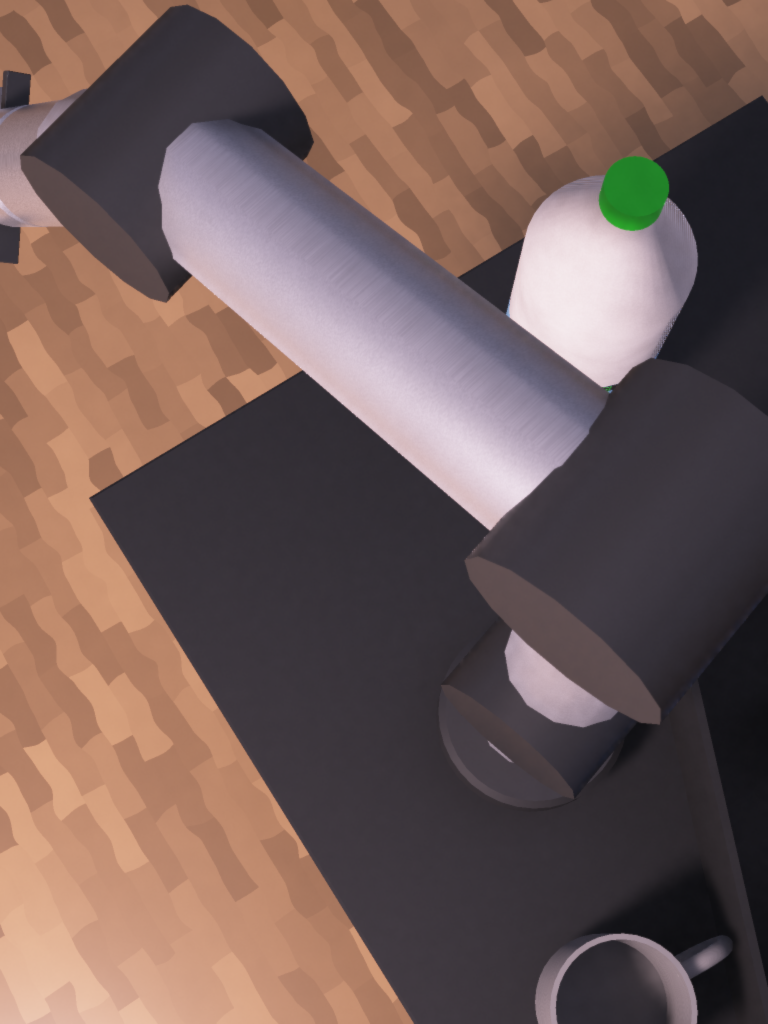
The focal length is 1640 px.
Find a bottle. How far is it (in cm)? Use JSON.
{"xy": [606, 270], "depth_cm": 78.4}
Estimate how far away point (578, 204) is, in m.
0.79
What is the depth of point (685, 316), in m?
1.07
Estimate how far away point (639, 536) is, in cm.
52.1
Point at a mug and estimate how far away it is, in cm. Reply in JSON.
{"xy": [623, 981], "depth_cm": 95.7}
